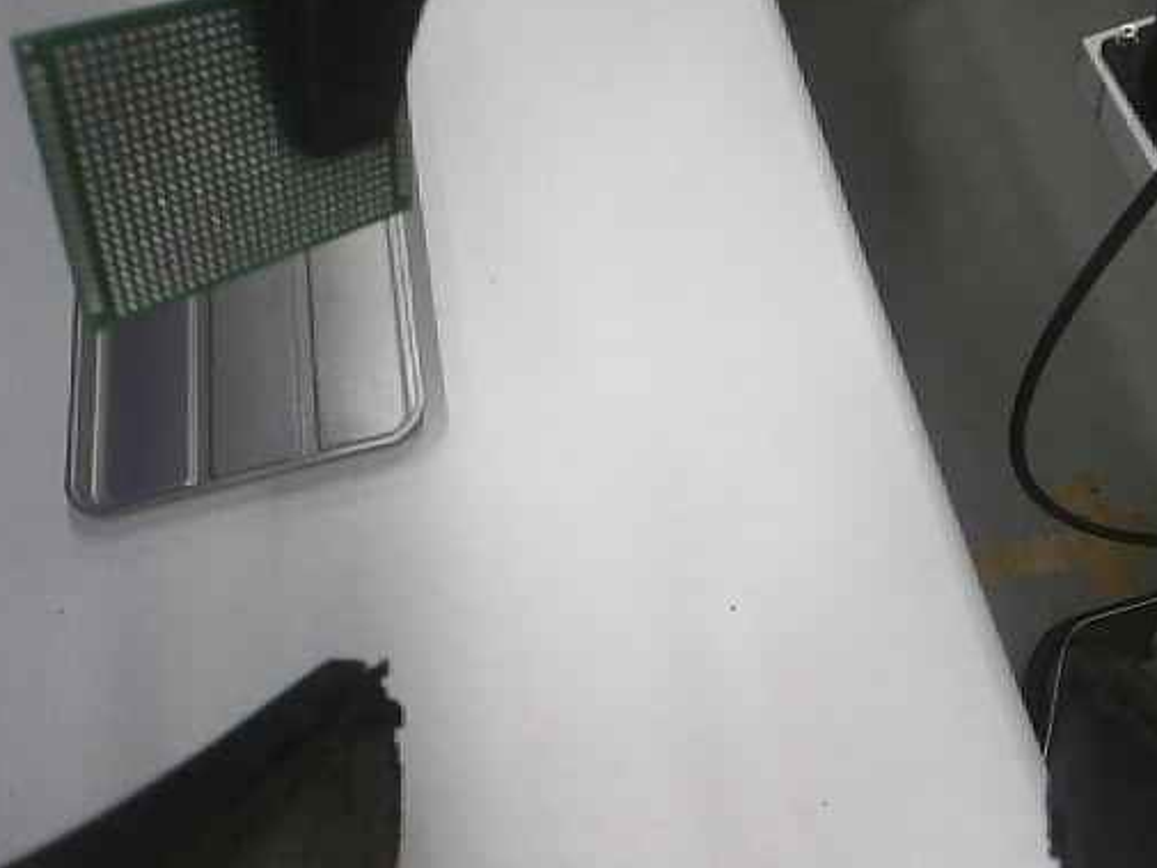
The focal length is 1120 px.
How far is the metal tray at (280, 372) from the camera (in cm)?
44.8
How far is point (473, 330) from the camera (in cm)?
45.8
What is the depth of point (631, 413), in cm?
43.2
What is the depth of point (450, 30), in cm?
52.9
